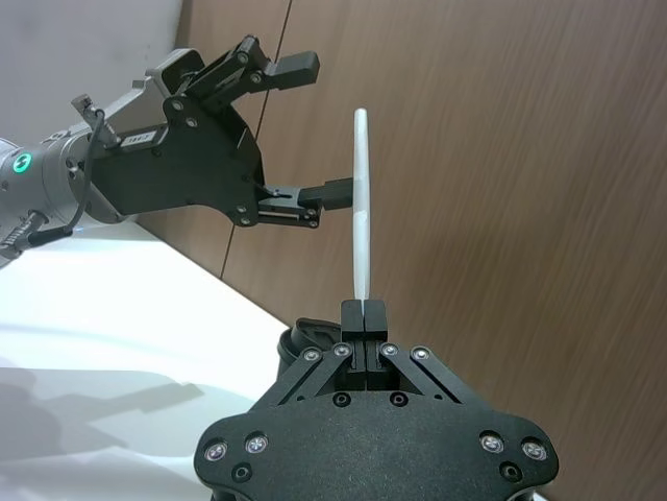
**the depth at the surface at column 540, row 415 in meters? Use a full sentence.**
Measured from the camera, the surface at column 540, row 415 is 0.403m away.

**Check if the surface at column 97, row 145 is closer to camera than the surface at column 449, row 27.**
yes

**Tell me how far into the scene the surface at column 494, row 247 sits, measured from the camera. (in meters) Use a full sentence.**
From the viewpoint of this photo, the surface at column 494, row 247 is 0.443m away.

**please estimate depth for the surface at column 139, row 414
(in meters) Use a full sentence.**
The estimated depth of the surface at column 139, row 414 from the camera is 0.355m.

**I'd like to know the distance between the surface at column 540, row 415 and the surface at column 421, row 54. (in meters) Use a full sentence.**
The distance separating the surface at column 540, row 415 and the surface at column 421, row 54 is roughly 0.441m.

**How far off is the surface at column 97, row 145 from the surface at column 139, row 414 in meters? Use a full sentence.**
The distance from the surface at column 139, row 414 to the surface at column 97, row 145 is 0.240m.

